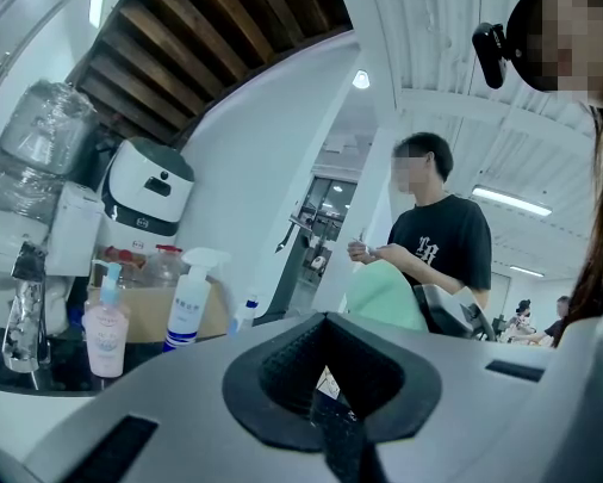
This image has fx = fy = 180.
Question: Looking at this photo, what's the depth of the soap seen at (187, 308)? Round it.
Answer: 1 foot

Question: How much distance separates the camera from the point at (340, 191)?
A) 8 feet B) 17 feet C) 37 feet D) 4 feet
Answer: B)

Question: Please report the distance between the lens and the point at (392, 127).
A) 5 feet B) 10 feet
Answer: A)

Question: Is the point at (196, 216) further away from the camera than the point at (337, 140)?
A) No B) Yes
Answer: A)

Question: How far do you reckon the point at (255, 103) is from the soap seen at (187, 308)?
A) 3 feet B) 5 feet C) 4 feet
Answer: B)

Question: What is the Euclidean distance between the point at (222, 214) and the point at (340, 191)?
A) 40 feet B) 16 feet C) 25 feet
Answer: B)

